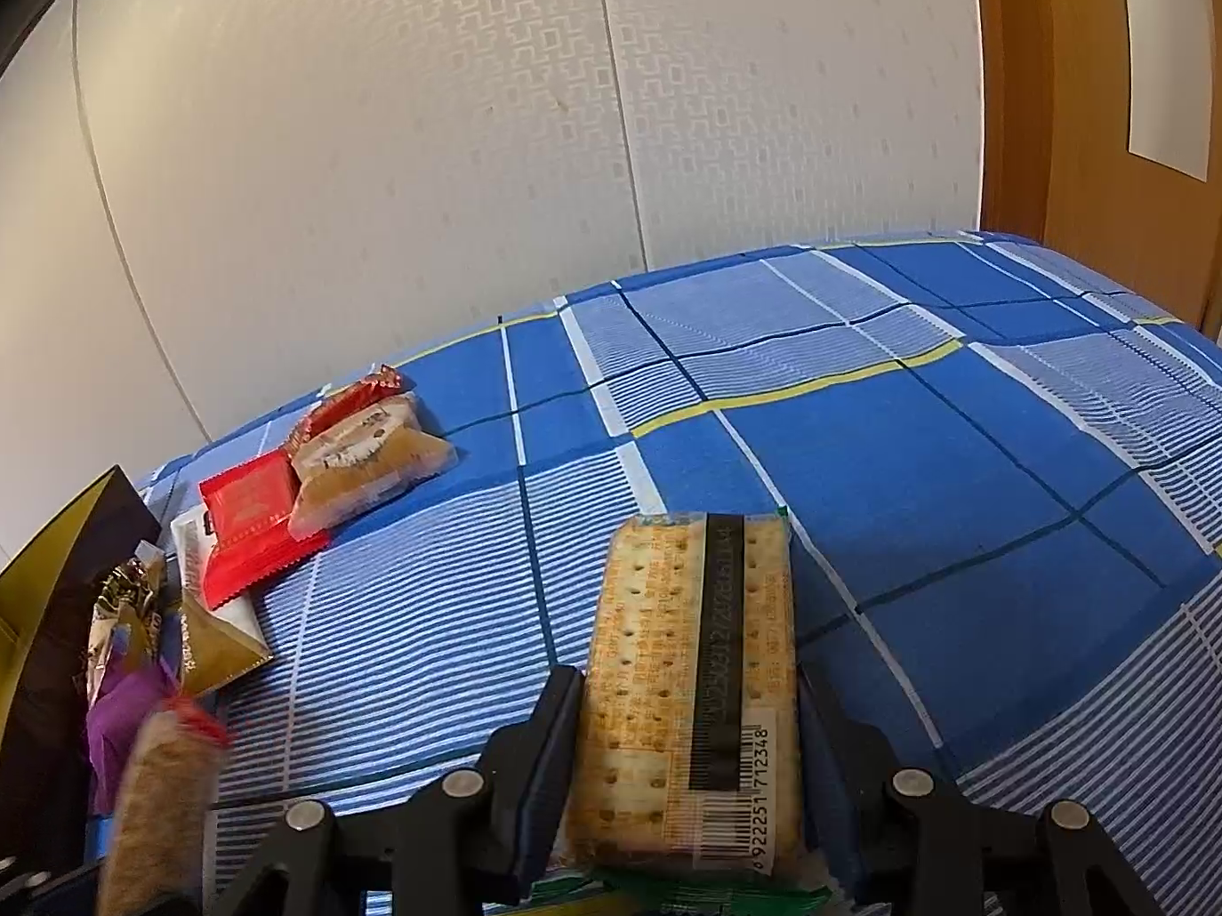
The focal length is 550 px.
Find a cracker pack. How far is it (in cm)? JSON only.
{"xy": [693, 678], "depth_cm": 11.0}
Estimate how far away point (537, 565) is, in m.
0.167
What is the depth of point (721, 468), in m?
0.188
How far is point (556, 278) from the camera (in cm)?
36.6
